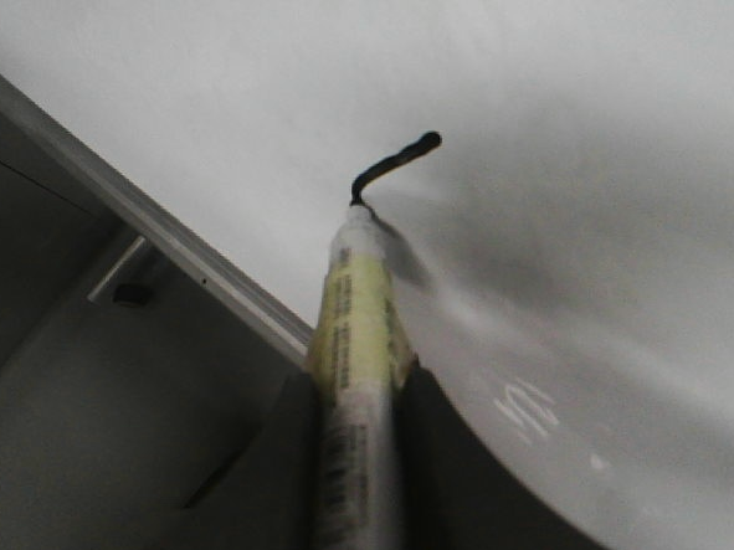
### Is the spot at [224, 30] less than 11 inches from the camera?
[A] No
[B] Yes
[B] Yes

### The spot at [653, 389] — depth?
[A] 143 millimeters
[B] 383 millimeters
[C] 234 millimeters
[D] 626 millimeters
[A] 143 millimeters

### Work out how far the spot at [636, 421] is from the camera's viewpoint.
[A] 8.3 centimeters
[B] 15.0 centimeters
[B] 15.0 centimeters

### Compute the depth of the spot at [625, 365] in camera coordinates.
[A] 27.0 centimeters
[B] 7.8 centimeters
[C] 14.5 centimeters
[C] 14.5 centimeters

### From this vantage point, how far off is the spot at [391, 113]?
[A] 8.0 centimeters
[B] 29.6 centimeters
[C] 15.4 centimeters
[C] 15.4 centimeters

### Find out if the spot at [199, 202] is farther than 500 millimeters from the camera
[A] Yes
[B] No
[B] No

